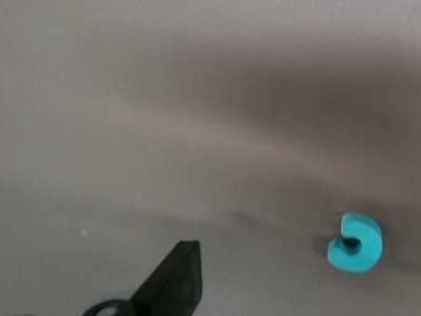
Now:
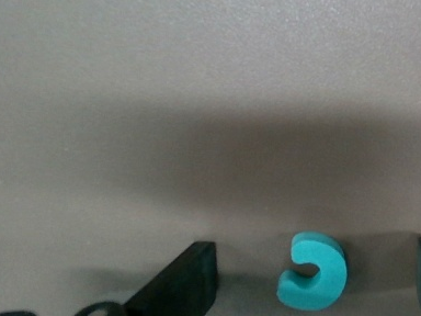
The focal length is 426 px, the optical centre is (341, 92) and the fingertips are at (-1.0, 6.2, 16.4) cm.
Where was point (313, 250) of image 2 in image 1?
[357, 228]
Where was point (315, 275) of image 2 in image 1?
[358, 246]
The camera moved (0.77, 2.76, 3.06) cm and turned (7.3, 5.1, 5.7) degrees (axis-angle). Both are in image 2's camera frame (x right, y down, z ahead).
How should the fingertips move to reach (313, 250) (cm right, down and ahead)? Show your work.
In image 1: (357, 228)
Lens distortion: small
With the camera's turn undone = (357, 228) rotated by (-7.3, -5.1, -5.7) degrees = (336, 290)
Shift in y = 290 - 250 = 40 px
Pixels from centre = 290 - 92 = 198 px
Depth = (focal length * move down - pixels from centre * move ahead) / shift = (426 * 2.76 - 198 * 3.06) / 40 = (1175.76 - 605.88) / 40 = 569.88 / 40 = 14.2 cm
Right of the camera = (x - centre x) * depth / focal length = (313 - 341) * 14.2 / 426 = -0.9 cm
Down from the camera = (y - centre y) * depth / focal length = (250 - 92) * 14.2 / 426 = 5.3 cm
From the fingertips = (right, down, depth) - fingertips = (-0.9, 5.3, 14.2) - (-1.0, 6.2, 16.4) = (0.1, -0.9, -2.2) cm
Would the fingertips close on that exact spot? maybe
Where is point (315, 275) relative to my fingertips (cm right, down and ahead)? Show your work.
In image 1: (358, 246)
Lens distortion: small
With the camera's turn undone = (358, 246) rotated by (-7.3, -5.1, -5.7) degrees = (339, 310)
Shift in y = 310 - 275 = 35 px
Pixels from centre = 310 - 92 = 218 px
Depth = (focal length * move down - pixels from centre * move ahead) / shift = (426 * 2.76 - 218 * 3.06) / 35 = (1175.76 - 667.08) / 35 = 508.68 / 35 = 14.5 cm
Right of the camera = (x - centre x) * depth / focal length = (315 - 341) * 14.5 / 426 = -0.9 cm
Down from the camera = (y - centre y) * depth / focal length = (275 - 92) * 14.5 / 426 = 6.2 cm
From the fingertips = (right, down, depth) - fingertips = (-0.9, 6.2, 14.5) - (-1.0, 6.2, 16.4) = (0.1, 0.0, -1.9) cm
Would the fingertips close on that exact spot? yes
